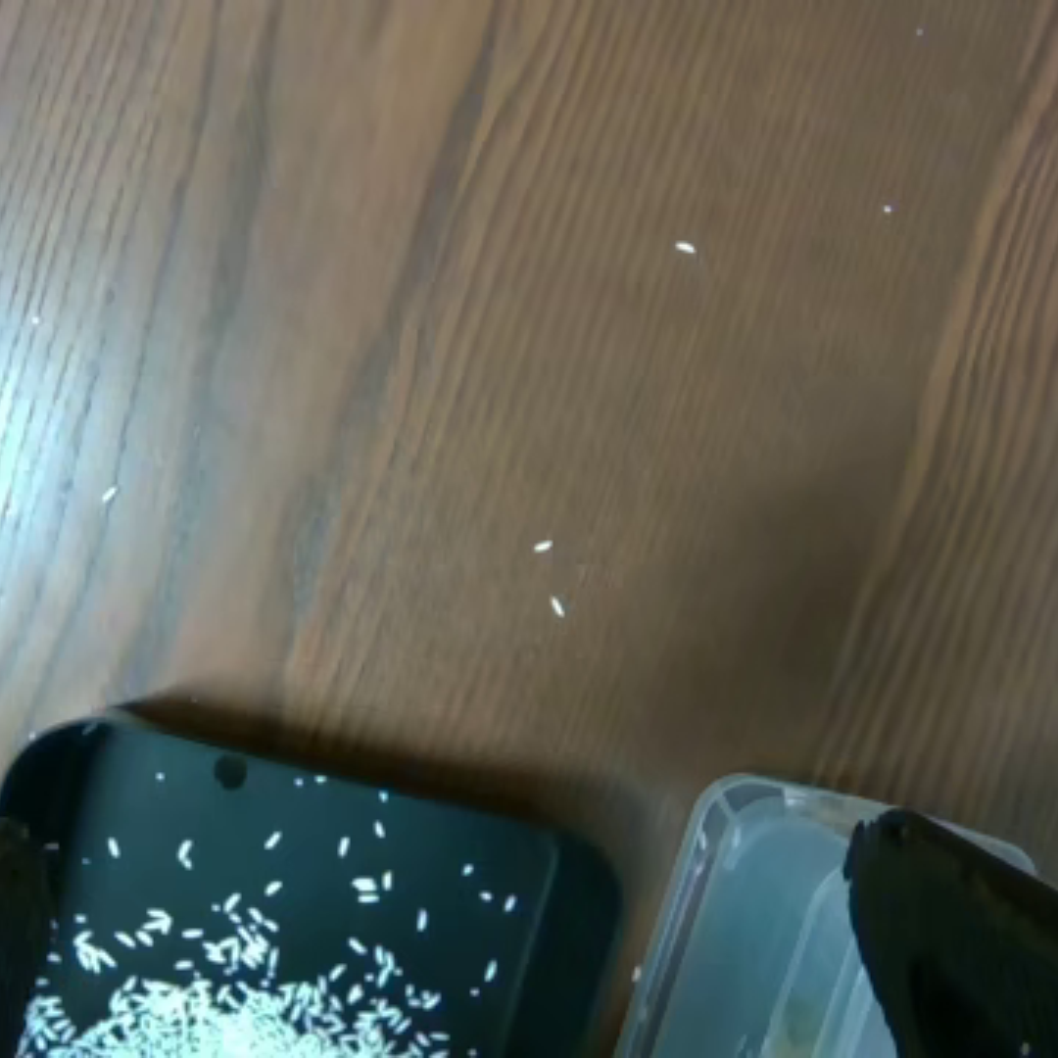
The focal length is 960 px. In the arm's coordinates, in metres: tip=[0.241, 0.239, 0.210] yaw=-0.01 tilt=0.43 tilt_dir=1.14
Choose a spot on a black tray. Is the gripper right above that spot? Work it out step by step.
Black tray: at (348, 839)
Spot straight below the gripper: (310, 589)
Gap right in the picture ≈ 0.012 m
Gap up in the picture ≈ -0.084 m
Picture right, in the arm's axes = (cos(yaw), sin(yaw)) = (cos(-0.01), sin(-0.01)) = (1.000, -0.010)
Picture up, in the arm's axes = (-sin(yaw), cos(yaw)) = (0.010, 1.000)
Move = gap right × picture right + gap up × picture up = 0.012 × (1.000, -0.010) + (-0.084) × (0.010, 1.000) = (0.011, -0.084) m
Goal = tip + move = (0.241, 0.239) + (0.011, -0.084) = (0.252, 0.155) m
Distance to move = √(0.011² + (-0.084)²) = 0.085 m
Lined up (within 0.02 m)? 0.085 ≥ 0.02, so no
